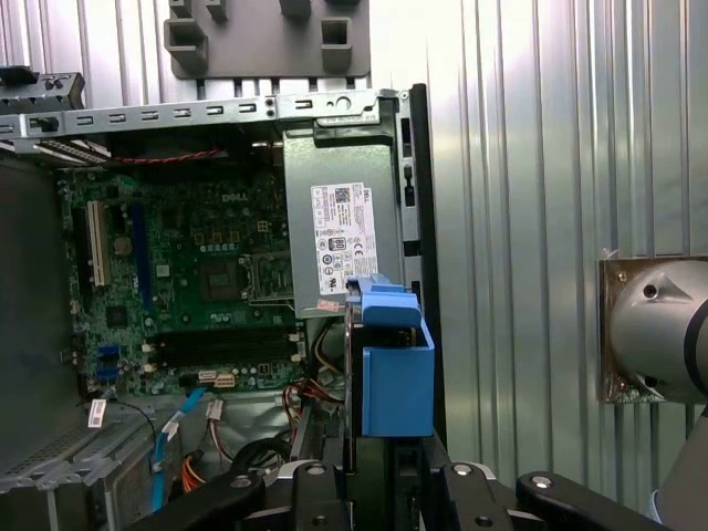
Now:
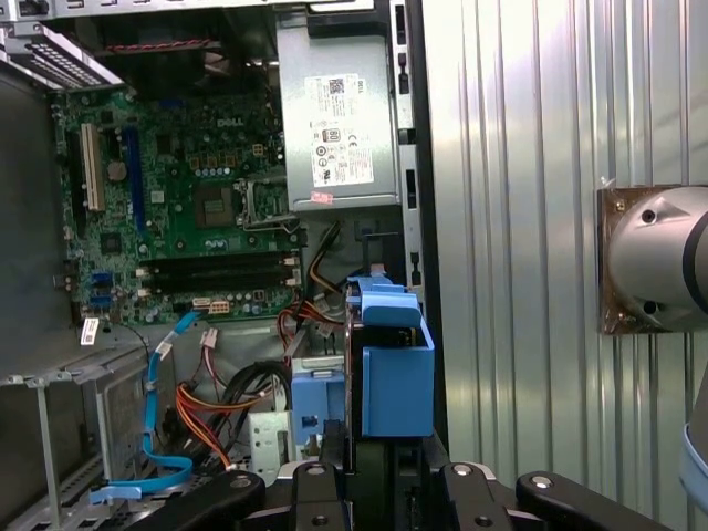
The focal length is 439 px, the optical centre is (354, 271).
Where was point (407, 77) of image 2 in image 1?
[413, 190]
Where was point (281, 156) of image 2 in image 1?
[285, 234]
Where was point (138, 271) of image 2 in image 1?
[144, 347]
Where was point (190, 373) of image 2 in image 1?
[196, 443]
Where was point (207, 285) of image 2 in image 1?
[212, 358]
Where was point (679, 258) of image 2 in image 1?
[680, 342]
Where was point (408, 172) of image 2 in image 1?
[414, 283]
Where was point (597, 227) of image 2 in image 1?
[599, 297]
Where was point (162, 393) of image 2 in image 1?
[168, 467]
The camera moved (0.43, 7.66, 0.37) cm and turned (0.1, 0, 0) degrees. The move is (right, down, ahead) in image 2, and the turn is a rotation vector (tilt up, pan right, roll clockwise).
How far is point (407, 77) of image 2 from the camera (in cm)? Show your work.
Same point in image 1: (413, 190)
Lens distortion: small
Without the rotation = (413, 190) rotated by (-0.1, 0, 0) degrees = (413, 191)
Parallax in y = 191 - 77 = 114 px
Pixels from centre = 191 - 271 = -80 px
Depth = (focal length · move down - pixels from centre · move ahead) / parallax = (439 · 7.66 - (-80) · 0.37) / 114 = (3362.74 - (-29.6)) / 114 = 3392.34 / 114 = 29.8 cm
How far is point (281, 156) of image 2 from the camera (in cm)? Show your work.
Same point in image 1: (285, 234)
Lens distortion: small
Without the rotation = (285, 234) rotated by (-0.1, 0, 0) degrees = (285, 235)
Parallax in y = 235 - 156 = 79 px
Pixels from centre = 235 - 271 = -36 px
Depth = (focal length · move down - pixels from centre · move ahead) / parallax = (439 · 7.66 - (-36) · 0.37) / 79 = (3362.74 - (-13.32)) / 79 = 3376.06 / 79 = 42.7 cm
